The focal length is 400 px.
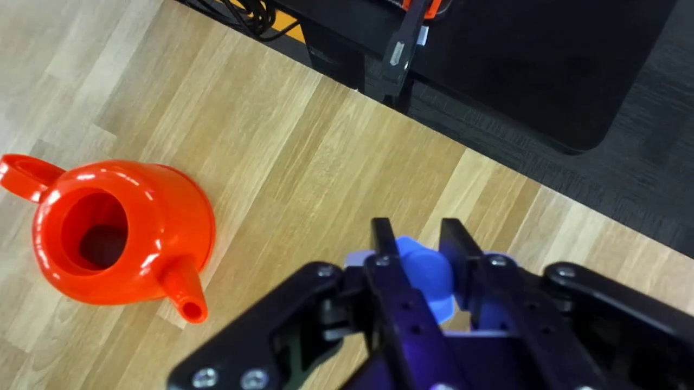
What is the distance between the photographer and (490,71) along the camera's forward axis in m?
0.330

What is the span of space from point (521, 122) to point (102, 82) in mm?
368

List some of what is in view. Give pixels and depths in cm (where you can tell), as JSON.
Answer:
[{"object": "black clamp", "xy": [398, 57], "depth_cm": 29.0}, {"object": "red-orange teapot", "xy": [127, 232]}]

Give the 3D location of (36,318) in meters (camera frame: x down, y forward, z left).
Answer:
(0.107, 0.347, 0.271)

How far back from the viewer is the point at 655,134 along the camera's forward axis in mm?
1093

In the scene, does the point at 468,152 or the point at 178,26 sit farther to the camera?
the point at 178,26

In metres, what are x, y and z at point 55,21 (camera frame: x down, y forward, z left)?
(-0.162, 0.366, 0.269)

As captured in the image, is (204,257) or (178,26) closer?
(204,257)

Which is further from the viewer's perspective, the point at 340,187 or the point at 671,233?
the point at 671,233

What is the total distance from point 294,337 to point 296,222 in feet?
0.790

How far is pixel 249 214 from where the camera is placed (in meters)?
0.341

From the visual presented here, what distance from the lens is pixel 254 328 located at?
94 mm

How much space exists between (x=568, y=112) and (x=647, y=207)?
3.311ft

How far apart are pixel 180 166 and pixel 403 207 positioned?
197 millimetres

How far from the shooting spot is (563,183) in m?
1.105

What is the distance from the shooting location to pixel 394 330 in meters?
0.088

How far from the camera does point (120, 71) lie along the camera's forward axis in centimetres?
36.0

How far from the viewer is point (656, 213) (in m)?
1.090
